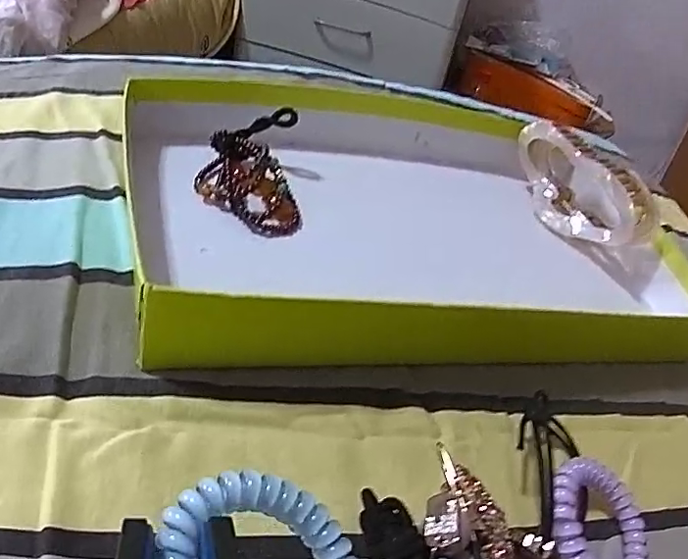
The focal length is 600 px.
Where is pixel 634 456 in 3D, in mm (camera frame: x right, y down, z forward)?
(122, 63, 218)

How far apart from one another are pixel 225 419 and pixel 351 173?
6.35 inches

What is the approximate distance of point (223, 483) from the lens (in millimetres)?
125

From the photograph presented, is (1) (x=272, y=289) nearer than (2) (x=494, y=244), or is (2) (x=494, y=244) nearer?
(1) (x=272, y=289)

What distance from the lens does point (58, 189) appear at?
233mm

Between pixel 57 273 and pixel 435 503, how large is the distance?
148 millimetres

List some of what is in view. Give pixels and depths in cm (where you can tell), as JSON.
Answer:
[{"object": "lime-green tray", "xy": [418, 318], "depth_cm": 19.0}, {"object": "sparkly clip", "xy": [476, 538], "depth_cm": 15.6}, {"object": "black clip", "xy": [393, 549], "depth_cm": 14.6}, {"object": "purple spiral tie", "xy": [598, 533]}, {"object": "clear bangle", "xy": [585, 195]}, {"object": "light blue spiral hair tie", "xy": [319, 549]}]

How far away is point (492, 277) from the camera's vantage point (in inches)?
10.57

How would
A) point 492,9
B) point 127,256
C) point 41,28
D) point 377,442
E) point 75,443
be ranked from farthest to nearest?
point 492,9
point 41,28
point 127,256
point 377,442
point 75,443

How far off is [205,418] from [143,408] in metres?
0.019

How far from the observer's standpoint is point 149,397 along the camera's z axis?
0.170m

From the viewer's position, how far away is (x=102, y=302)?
0.192 meters

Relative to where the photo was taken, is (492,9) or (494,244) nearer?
(494,244)

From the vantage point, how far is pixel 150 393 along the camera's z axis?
0.171 metres

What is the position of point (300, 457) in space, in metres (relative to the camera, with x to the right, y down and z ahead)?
(-0.012, 0.052, 0.171)

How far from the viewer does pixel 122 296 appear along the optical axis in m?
0.198

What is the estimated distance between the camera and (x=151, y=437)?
0.525ft

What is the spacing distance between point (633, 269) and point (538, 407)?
0.513 feet
